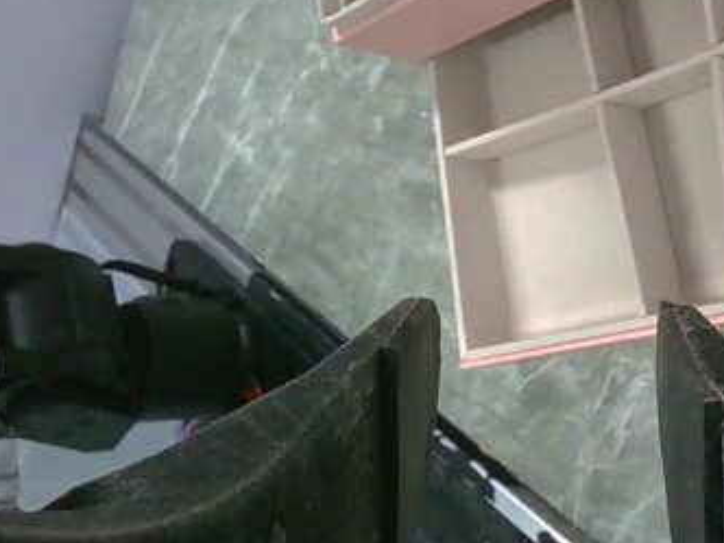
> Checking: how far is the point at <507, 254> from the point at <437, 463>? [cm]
10.1 cm
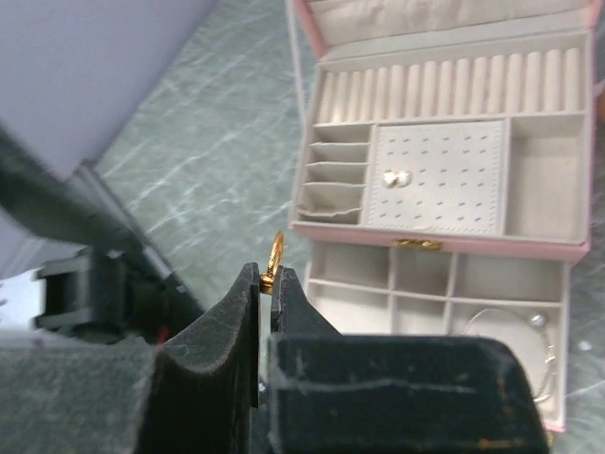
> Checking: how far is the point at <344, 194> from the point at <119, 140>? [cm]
42.4 cm
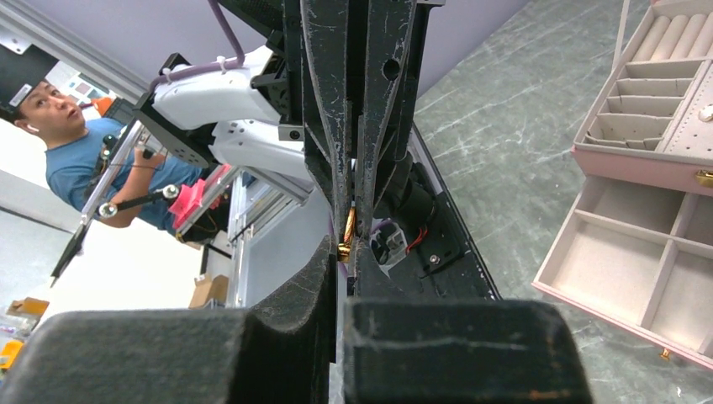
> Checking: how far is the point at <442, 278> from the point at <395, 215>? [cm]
10.1 cm
